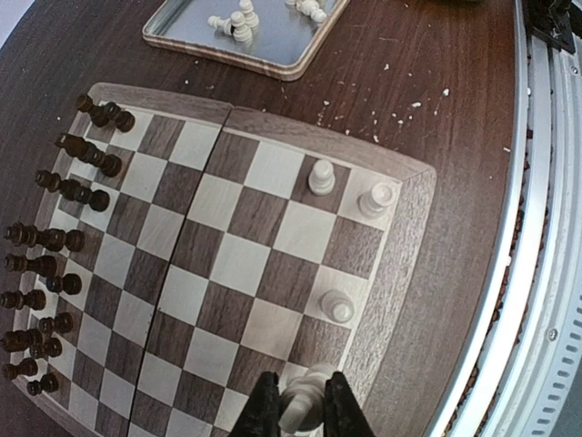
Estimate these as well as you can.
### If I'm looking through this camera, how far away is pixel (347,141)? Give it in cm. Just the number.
18.6

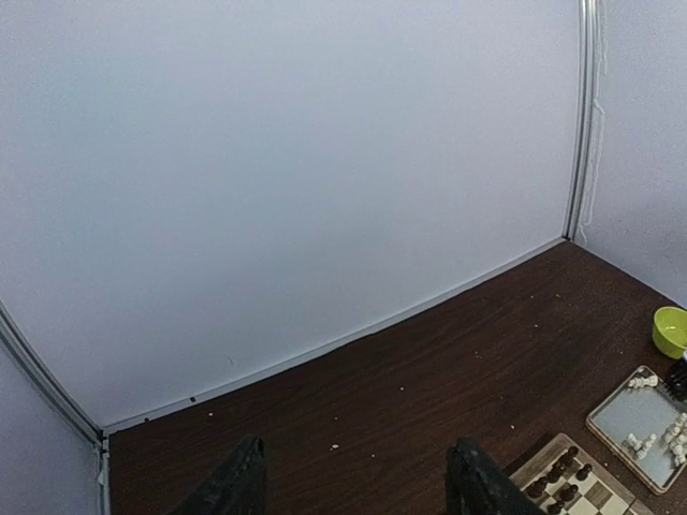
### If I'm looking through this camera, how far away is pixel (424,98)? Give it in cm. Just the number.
52.1

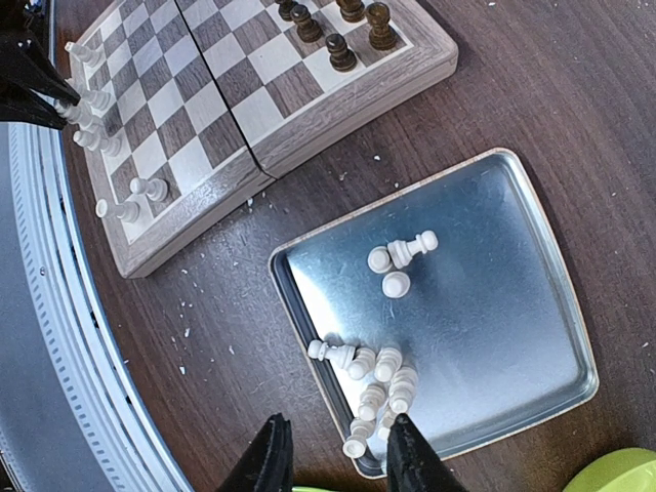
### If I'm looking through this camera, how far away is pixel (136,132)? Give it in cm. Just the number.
23.5

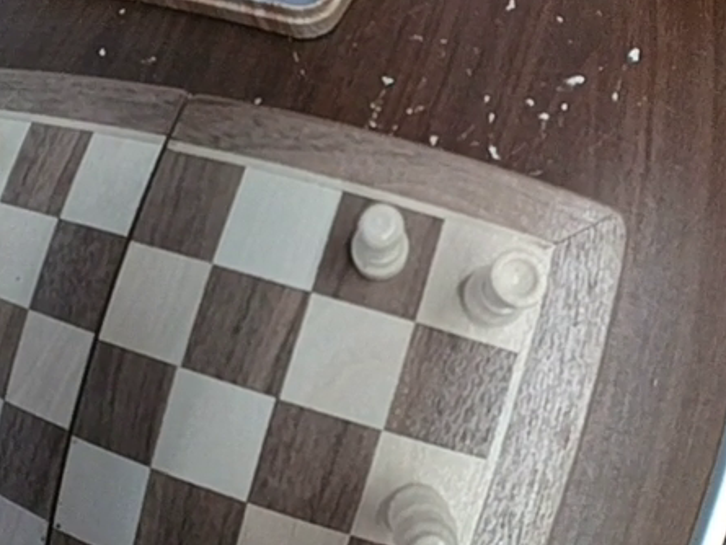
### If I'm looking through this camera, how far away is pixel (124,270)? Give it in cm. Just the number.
15.4

